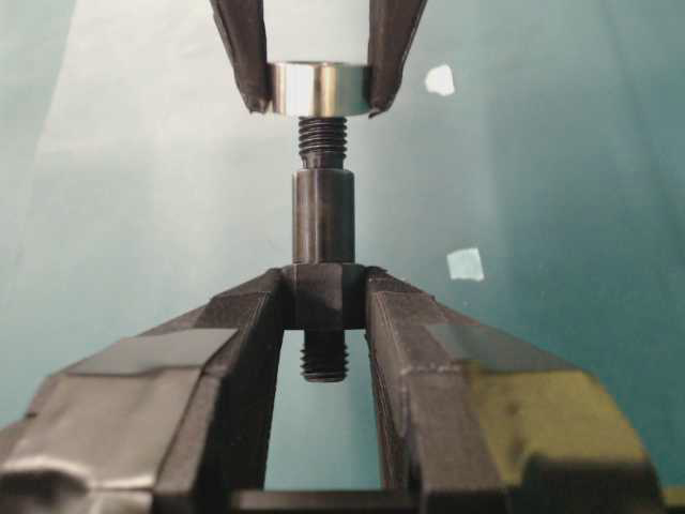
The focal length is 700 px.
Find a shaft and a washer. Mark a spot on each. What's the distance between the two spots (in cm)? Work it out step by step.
Shaft: at (323, 220), depth ~ 15.4 cm
Washer: at (319, 88), depth ~ 15.0 cm
Gap across the image ~ 2.8 cm
Depth gap = 15.4 - 15.0 = 0.4 cm
Distance = sqrt(gap across the image**2 + depth gap**2) = sqrt(2.8**2 + 0.4**2) = 2.8 cm
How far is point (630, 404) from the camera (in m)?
0.216
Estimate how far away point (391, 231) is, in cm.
26.1
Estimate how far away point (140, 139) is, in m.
0.307
